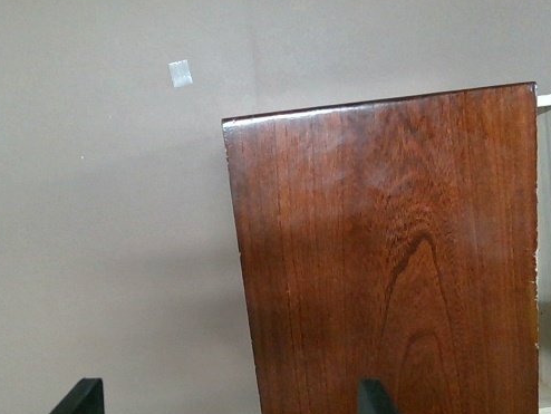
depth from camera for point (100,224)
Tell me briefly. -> Relative to the camera, point (100,224) sits at a depth of 56.1 centimetres.
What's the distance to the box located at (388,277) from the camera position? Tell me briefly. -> The range from the camera to the box located at (388,277) is 37.5 centimetres.
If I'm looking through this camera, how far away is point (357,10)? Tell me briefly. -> Looking through the camera, point (357,10) is about 54.3 centimetres away.
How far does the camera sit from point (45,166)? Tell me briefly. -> Relative to the camera, point (45,166) sits at a depth of 54.7 centimetres.
